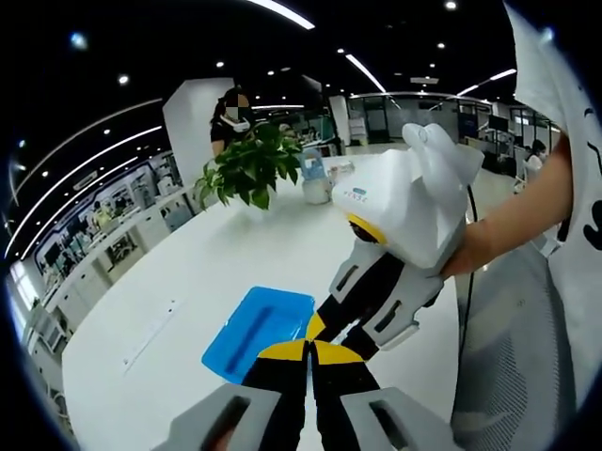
Prompt: From the camera, how far is the spot at pixel column 325, row 367? Give it in cm.
Response: 7.5 cm

Prompt: Give the depth of the spot at pixel column 309, row 297 relative to the camera. Give it in cm.
Response: 29.5 cm

Prompt: Find the depth of the spot at pixel column 358, row 126. Give it in cm.
Response: 469.8 cm

Prompt: How far does the camera sit from the spot at pixel column 450, row 283? Give it in cm.
Response: 30.7 cm

Prompt: How far away from the viewer does the spot at pixel column 391, row 98 sit? Give it in cm.
Response: 400.3 cm

Prompt: Range to the spot at pixel column 143, row 285? Give it in cm.
Response: 50.1 cm

